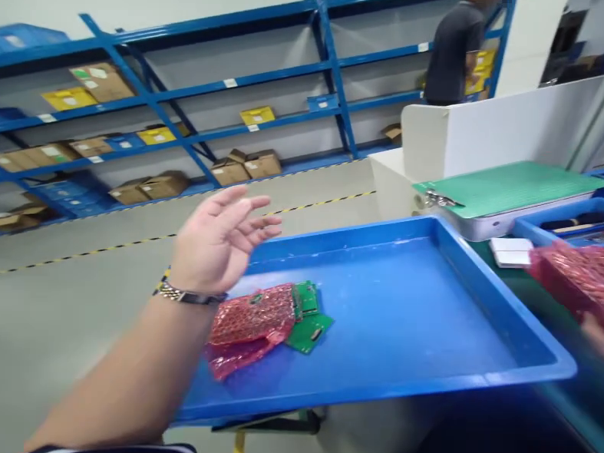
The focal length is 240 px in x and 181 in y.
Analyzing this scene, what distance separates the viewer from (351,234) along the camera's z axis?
0.51m

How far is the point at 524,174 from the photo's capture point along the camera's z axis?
18.48 inches

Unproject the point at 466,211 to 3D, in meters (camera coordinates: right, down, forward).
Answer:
(0.301, -0.038, 0.397)

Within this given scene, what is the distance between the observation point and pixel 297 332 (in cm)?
37.4

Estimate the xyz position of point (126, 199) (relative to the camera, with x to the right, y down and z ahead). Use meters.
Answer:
(-2.314, -0.452, 3.782)

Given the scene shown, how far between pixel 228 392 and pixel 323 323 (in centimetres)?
16.6

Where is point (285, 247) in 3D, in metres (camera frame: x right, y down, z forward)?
(-0.034, 0.063, 0.553)

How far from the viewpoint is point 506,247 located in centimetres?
38.1

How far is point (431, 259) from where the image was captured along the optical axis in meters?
0.43

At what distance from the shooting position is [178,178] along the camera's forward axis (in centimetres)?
344.9

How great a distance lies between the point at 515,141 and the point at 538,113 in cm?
7.4

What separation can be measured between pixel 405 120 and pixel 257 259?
1.980ft

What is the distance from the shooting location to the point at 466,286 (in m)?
0.36

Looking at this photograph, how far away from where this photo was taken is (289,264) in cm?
55.6

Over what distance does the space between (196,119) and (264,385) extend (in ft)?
12.30

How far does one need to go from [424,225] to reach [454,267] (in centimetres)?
13.2

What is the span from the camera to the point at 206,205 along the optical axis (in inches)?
10.16

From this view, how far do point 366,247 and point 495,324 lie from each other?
11.60 inches
